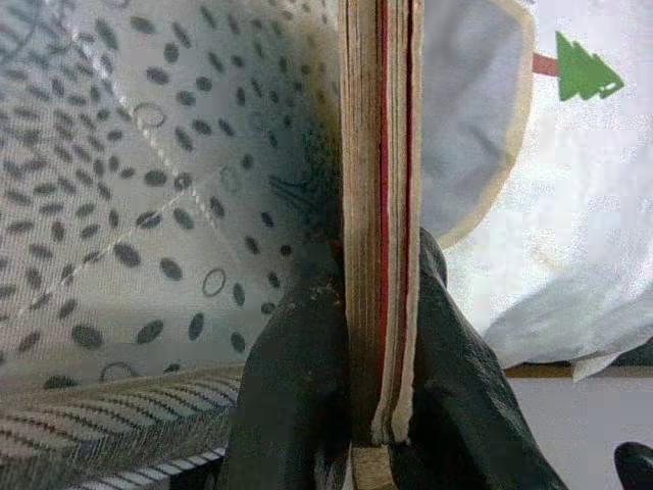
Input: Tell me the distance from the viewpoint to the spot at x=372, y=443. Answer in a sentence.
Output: Relative to the camera, the spot at x=372, y=443 sits at a depth of 65 millimeters.
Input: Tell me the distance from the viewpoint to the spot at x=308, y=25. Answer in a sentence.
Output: Relative to the camera, the spot at x=308, y=25 sits at a depth of 192 millimeters.
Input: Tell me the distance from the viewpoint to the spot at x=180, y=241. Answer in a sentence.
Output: Relative to the camera, the spot at x=180, y=241 sits at a depth of 113 millimeters.
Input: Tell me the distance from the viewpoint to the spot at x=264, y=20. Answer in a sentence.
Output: Relative to the camera, the spot at x=264, y=20 sits at a depth of 165 millimeters.
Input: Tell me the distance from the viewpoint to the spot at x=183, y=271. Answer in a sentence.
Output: Relative to the camera, the spot at x=183, y=271 sits at a depth of 111 millimeters.
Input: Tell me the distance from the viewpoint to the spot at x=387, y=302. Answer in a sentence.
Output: Relative to the camera, the spot at x=387, y=302 sits at a depth of 62 millimeters.
